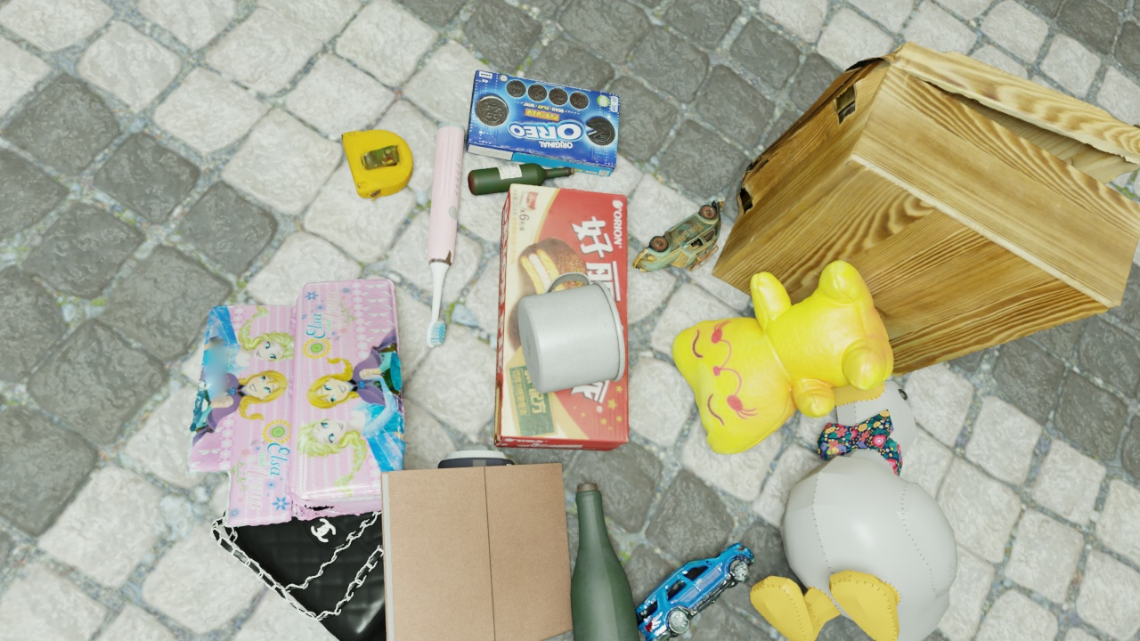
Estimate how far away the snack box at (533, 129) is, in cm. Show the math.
Opposite edges: (469, 111), (617, 137)
Physical size ≈ 15.0 cm
Apparent size = √((617 - 469)² + (137 - 111)²) = 150 px
Focal length ≈ 820 px
Distance from the camera = focal length × physical size / apparent size = 820 × 15.0 / 150 = 82.0 cm
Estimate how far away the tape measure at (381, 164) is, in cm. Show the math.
Opposite edges: (345, 156), (412, 156)
Physical size ≈ 6.3 cm
Apparent size = 412 - 345 = 67 px
Distance from the camera = focal length × physical size / apparent size = 820 × 6.3 / 67 = 77.1 cm
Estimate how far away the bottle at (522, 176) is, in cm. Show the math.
Opposite edges: (467, 183), (574, 170)
Physical size ≈ 10.5 cm
Apparent size = √((574 - 467)² + (183 - 170)²) = 108 px
Distance from the camera = focal length × physical size / apparent size = 820 × 10.5 / 108 = 79.7 cm
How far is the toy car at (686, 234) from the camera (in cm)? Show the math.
Opposite edges: (632, 266), (721, 210)
Physical size ≈ 10.3 cm
Apparent size = √((721 - 632)² + (266 - 210)²) = 105 px
Distance from the camera = focal length × physical size / apparent size = 820 × 10.3 / 105 = 80.4 cm
